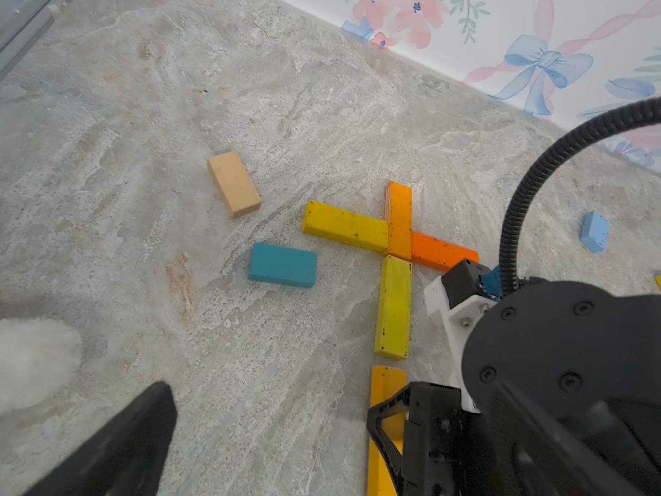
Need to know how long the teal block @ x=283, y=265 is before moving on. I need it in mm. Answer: 58 mm
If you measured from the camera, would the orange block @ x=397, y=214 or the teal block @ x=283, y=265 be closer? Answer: the teal block
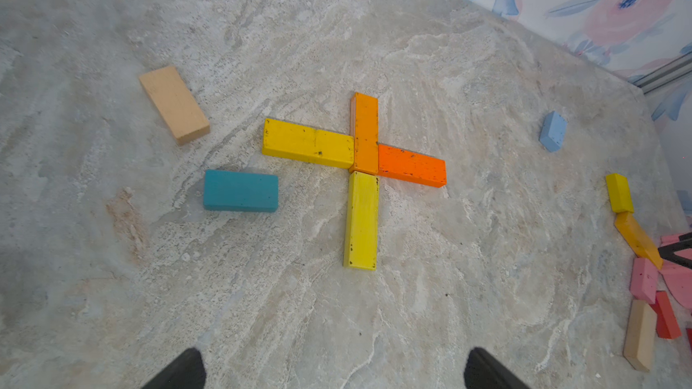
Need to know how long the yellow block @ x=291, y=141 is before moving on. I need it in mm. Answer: 88 mm
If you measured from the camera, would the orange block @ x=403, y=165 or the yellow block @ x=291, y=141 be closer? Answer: the yellow block
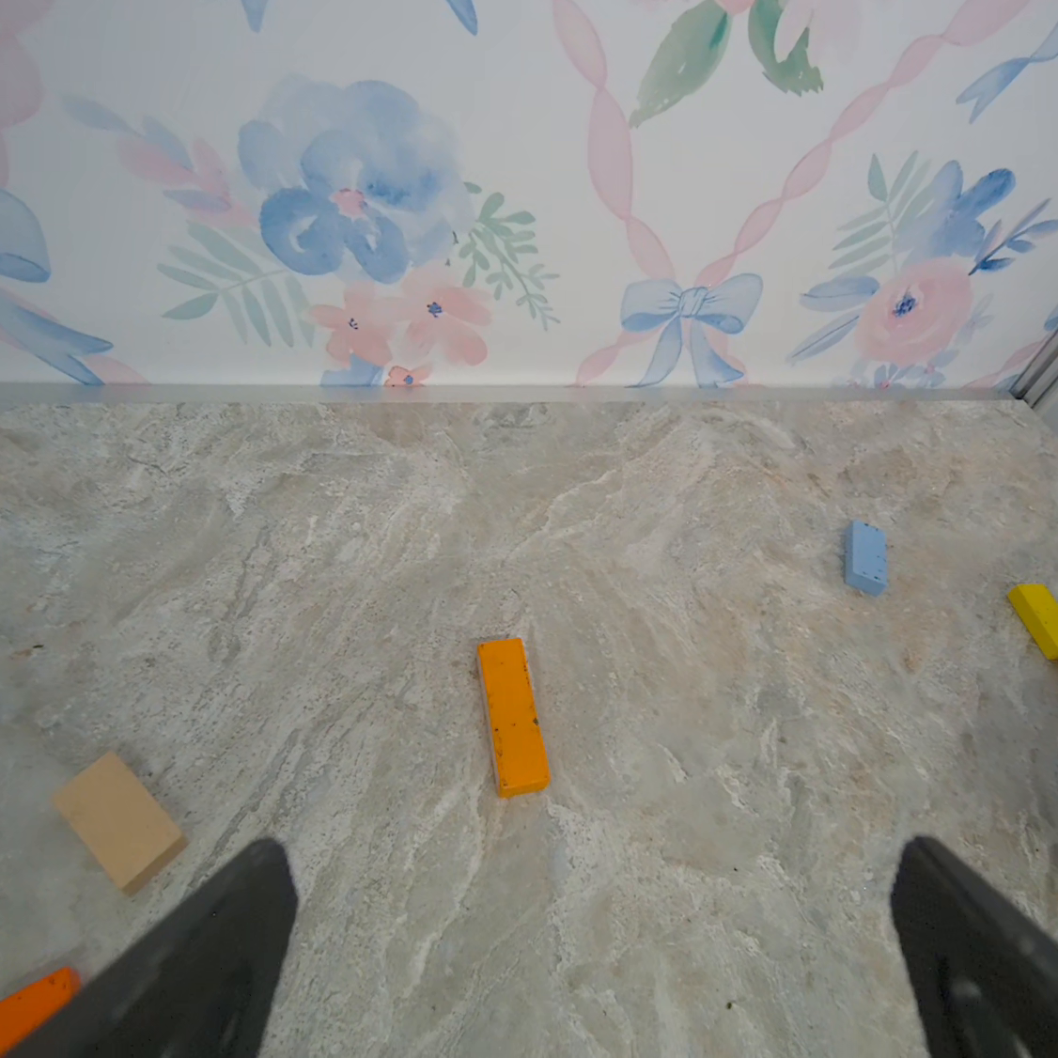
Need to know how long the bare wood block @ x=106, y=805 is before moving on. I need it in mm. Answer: 62 mm
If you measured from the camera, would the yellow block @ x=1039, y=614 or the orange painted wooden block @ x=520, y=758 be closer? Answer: the orange painted wooden block
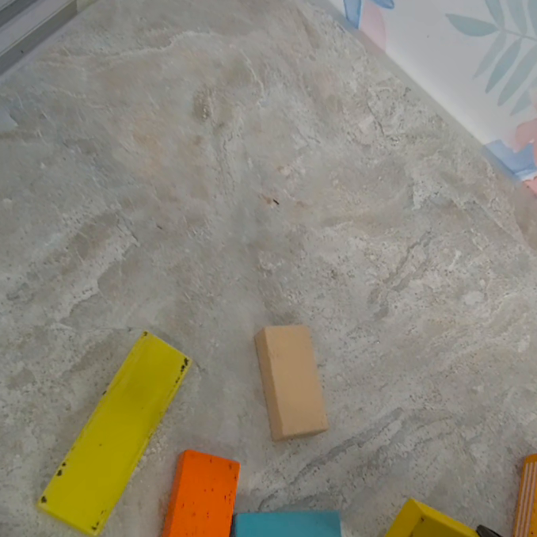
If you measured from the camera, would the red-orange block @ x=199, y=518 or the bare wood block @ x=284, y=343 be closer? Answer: the red-orange block
